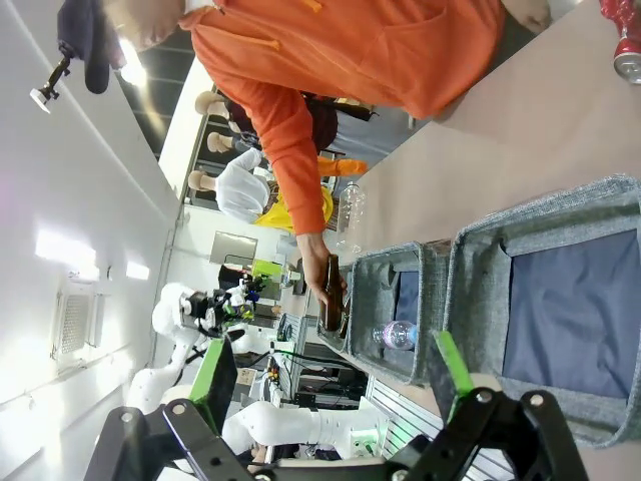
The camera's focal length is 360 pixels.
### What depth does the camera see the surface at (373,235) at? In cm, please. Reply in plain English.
The surface at (373,235) appears at a camera distance of 102.0 cm.

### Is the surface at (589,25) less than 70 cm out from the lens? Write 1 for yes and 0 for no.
1

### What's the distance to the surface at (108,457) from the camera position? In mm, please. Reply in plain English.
Looking through the camera, the surface at (108,457) is about 69 mm away.

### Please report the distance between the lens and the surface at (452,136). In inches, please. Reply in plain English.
The surface at (452,136) appears at a camera distance of 26.2 in.

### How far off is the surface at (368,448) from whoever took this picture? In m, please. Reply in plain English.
Looking through the camera, the surface at (368,448) is about 0.937 m away.

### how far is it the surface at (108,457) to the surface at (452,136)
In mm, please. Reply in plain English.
The distance separating the surface at (108,457) and the surface at (452,136) is roughly 728 mm.

